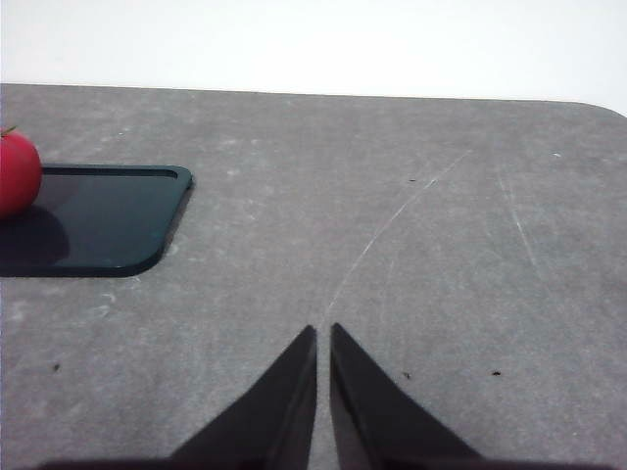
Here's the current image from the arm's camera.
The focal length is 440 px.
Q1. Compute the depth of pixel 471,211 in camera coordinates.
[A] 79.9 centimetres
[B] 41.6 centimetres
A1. [B]

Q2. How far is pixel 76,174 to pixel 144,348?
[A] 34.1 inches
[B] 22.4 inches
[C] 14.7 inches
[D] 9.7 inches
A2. [D]

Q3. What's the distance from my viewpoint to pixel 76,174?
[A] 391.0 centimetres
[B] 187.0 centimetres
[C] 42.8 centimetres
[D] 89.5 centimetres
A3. [C]

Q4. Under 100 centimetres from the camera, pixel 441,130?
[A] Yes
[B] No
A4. [A]

